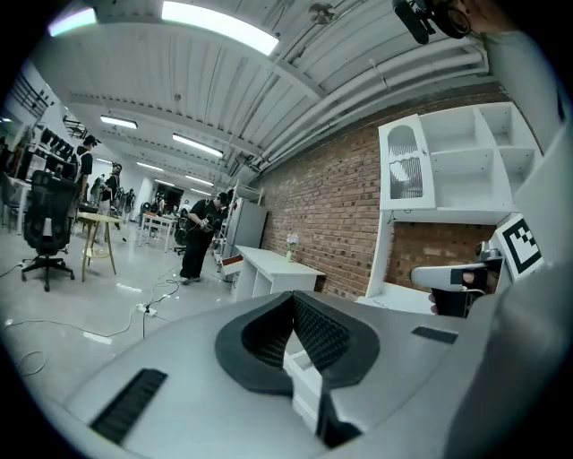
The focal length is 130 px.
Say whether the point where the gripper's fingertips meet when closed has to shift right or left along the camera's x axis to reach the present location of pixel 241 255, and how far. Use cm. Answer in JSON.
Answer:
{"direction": "left", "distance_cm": 64.9}

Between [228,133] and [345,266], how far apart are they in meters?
3.194

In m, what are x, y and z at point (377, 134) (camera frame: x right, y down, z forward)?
(0.901, -0.954, 1.060)

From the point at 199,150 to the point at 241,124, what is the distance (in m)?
1.905

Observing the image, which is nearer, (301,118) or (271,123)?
(301,118)

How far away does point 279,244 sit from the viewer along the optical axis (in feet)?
6.624

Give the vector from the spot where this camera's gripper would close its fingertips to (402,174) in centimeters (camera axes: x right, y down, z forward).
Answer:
(62.8, -35.3, 48.3)

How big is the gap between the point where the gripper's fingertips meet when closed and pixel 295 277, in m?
1.002

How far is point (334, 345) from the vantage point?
0.061 metres

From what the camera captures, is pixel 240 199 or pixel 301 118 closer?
pixel 301 118

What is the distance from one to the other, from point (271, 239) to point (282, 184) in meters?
1.029

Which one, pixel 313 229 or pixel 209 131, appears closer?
pixel 313 229

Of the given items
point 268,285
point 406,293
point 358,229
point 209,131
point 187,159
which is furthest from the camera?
point 187,159

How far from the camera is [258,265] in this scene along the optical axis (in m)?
1.090

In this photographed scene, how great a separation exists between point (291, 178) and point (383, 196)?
1.732 metres

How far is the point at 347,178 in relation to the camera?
128.2cm

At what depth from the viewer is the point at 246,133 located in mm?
2372

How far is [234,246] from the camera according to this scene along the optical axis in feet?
6.988

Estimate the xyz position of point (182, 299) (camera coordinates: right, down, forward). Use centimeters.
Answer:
(-120.7, 81.7, 120.0)

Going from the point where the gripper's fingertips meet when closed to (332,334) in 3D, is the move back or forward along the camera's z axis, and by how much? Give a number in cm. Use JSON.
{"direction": "back", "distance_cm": 4.6}

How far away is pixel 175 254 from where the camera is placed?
254.3cm

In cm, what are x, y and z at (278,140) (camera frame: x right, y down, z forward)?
(-15.2, -142.1, 196.1)

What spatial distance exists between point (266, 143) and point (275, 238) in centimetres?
207.8

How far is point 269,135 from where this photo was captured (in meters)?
2.387

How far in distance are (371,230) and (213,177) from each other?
501.2 cm

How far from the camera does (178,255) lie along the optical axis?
2.522 metres

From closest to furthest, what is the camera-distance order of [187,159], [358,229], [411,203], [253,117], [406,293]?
[411,203] → [406,293] → [358,229] → [253,117] → [187,159]
